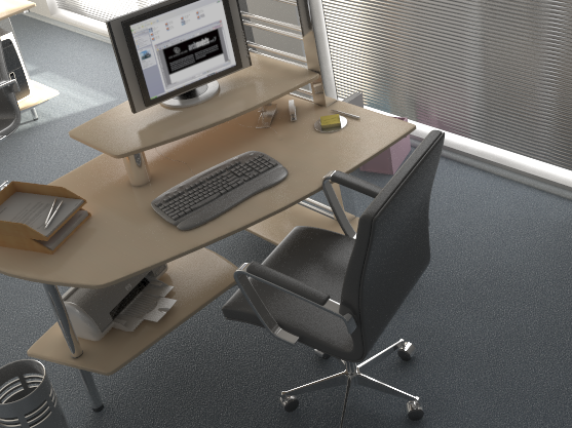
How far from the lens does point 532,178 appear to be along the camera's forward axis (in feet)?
14.0

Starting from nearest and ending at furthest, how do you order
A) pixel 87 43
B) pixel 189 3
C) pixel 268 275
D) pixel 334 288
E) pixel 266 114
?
pixel 268 275
pixel 334 288
pixel 189 3
pixel 266 114
pixel 87 43

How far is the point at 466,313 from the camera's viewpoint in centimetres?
363

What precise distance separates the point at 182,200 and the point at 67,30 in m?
4.07

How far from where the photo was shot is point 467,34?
13.7 ft

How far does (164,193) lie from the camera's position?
332cm

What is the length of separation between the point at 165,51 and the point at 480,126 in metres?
1.74

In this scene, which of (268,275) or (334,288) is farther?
(334,288)

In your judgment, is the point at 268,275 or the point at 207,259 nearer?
the point at 268,275

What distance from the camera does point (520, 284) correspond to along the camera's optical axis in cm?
371

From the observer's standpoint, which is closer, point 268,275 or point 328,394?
point 268,275

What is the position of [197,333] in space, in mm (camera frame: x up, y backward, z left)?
(-486, -3830, 358)

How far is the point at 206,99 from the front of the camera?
356cm

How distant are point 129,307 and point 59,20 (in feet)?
13.2

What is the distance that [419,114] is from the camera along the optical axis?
471 cm

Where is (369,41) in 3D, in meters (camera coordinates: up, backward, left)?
(0.90, -4.70, -0.43)

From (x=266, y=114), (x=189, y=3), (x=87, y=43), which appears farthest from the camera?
(x=87, y=43)

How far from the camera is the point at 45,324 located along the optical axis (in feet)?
13.3

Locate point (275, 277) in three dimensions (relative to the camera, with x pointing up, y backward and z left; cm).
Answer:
(-19, -279, 3)

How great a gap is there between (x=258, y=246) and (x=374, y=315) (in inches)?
59.0

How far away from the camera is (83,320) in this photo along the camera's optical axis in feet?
11.2

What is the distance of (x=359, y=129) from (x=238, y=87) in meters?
0.52

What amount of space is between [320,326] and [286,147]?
0.82 meters
